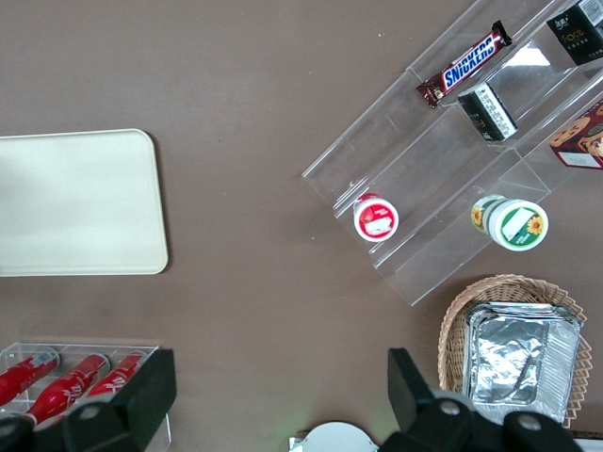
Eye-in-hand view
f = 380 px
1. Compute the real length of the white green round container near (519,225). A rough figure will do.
8cm
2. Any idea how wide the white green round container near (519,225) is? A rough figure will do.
5cm
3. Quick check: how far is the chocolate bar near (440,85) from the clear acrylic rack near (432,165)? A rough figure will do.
13cm
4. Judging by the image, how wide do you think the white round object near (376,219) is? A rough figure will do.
5cm
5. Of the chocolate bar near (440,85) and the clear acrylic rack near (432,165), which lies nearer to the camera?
the chocolate bar
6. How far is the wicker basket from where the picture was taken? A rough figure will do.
60cm
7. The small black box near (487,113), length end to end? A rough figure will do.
7cm
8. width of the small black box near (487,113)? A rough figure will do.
4cm
